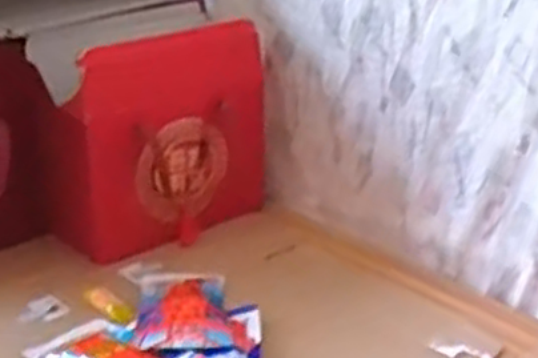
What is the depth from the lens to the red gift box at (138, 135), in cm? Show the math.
Opposite edges: (151, 35), (151, 248)
True size across the view ≈ 26.8 cm
Size in pixels = 248 − 35 = 213 px
Focal length ≈ 880 px
Distance from the camera = focal length × true size / size in pixels = 880 × 26.8 / 213 = 110.7 cm
